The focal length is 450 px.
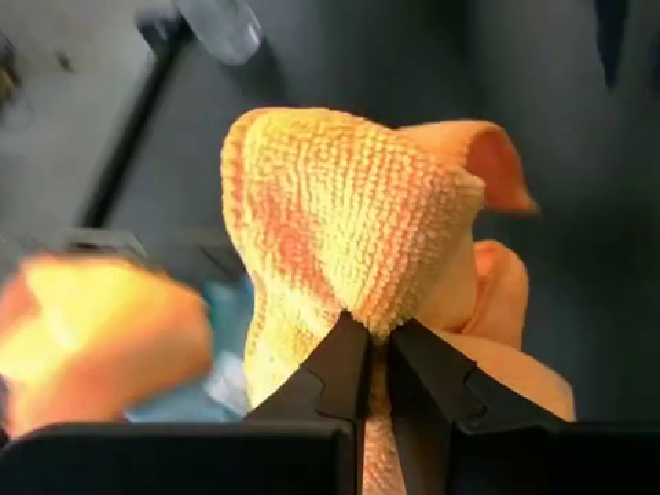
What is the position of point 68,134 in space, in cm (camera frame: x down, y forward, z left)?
(-55.2, 216.9, 127.6)

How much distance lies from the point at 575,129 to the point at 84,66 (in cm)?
260.0

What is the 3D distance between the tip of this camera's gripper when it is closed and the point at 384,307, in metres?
0.01

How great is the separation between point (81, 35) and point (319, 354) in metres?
3.02

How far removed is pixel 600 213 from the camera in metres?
0.38

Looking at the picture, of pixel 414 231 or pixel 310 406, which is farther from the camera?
pixel 414 231

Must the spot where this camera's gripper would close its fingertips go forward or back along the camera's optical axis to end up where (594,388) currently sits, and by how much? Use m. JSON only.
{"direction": "forward", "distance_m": 0.223}

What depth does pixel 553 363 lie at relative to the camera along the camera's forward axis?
348 millimetres

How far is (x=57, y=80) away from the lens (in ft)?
7.82

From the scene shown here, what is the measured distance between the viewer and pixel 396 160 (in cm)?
9.5

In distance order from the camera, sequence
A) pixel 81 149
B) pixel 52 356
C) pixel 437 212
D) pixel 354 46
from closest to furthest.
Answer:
pixel 437 212, pixel 52 356, pixel 354 46, pixel 81 149

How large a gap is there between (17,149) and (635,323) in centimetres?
270.9

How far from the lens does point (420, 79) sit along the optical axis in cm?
50.4

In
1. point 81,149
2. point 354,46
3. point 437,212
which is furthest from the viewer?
point 81,149

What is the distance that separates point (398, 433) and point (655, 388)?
1.093ft

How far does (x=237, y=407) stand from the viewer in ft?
1.08

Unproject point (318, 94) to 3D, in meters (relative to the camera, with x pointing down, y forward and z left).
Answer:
(-0.187, 0.546, 0.014)

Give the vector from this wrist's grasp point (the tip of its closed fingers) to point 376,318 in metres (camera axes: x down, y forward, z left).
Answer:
(-0.005, -0.013, 0.001)

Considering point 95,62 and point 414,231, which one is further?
point 95,62

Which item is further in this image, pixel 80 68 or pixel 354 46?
pixel 80 68

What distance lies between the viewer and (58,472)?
35mm

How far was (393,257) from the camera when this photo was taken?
0.10m

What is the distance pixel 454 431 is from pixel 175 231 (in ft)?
1.70

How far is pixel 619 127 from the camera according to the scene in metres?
0.41

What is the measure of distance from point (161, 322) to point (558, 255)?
1.068 feet

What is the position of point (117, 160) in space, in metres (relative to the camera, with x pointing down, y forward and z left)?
(-0.122, 0.625, 0.297)

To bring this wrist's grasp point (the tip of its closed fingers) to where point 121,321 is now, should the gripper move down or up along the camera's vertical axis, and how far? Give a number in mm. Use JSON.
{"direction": "down", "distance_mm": 33}
